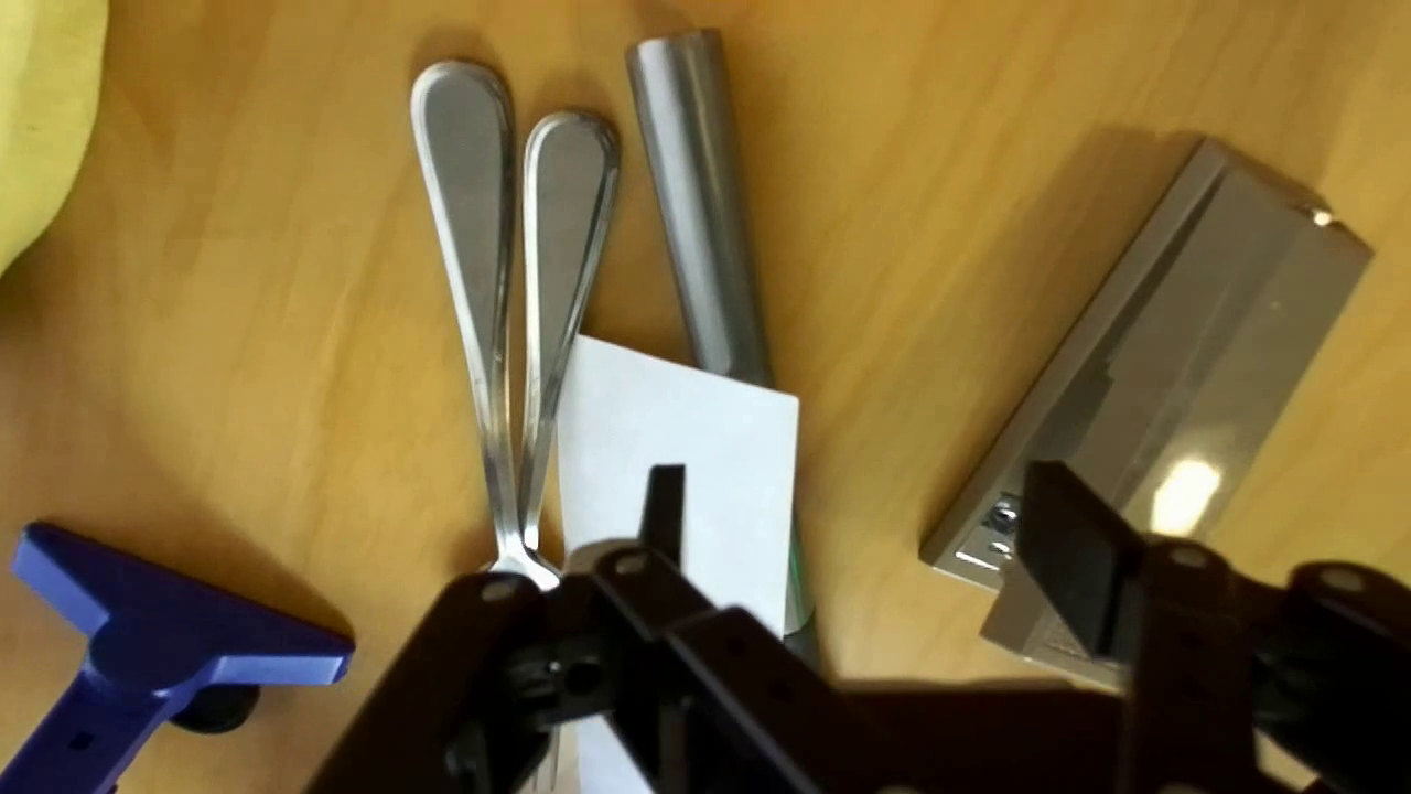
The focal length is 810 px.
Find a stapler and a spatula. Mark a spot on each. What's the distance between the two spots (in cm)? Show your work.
Stapler: at (1170, 376), depth ≈ 18.8 cm
Spatula: at (703, 210), depth ≈ 18.8 cm
Difference across the image ≈ 11.5 cm
Depth difference = 18.8 − 18.8 = 0.0 cm
Straight-line distance = √(difference across the image² + depth difference²) = √(11.5² + 0.0²) = 11.5 cm
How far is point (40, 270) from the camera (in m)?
0.210
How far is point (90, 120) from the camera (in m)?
0.190
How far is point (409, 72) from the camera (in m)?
0.191
